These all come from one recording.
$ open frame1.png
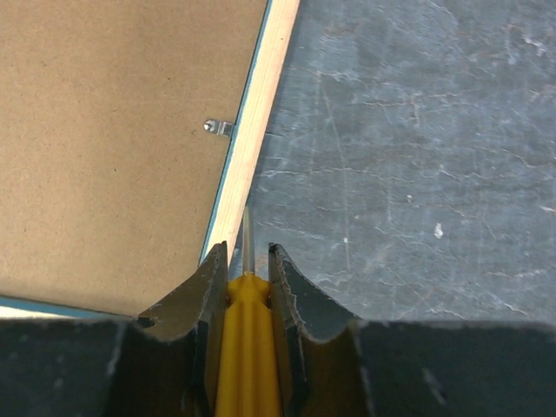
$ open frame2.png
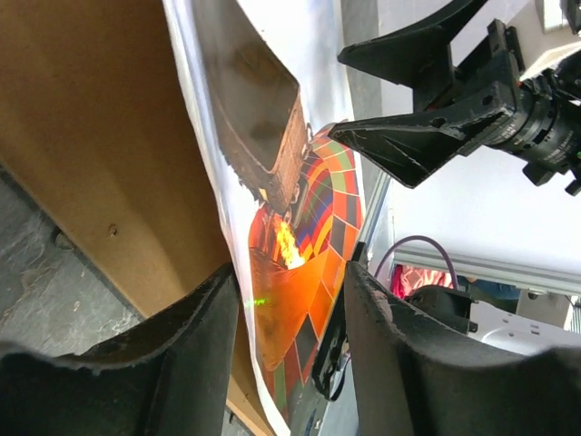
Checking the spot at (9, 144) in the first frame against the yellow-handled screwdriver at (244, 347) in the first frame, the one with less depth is the yellow-handled screwdriver at (244, 347) in the first frame.
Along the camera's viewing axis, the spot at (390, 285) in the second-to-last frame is 262 mm out.
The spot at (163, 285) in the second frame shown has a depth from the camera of 179 mm.
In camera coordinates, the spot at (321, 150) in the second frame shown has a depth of 338 mm.
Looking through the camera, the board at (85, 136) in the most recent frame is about 133 mm away.
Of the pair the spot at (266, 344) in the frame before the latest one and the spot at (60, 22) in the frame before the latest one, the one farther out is the spot at (60, 22) in the frame before the latest one.
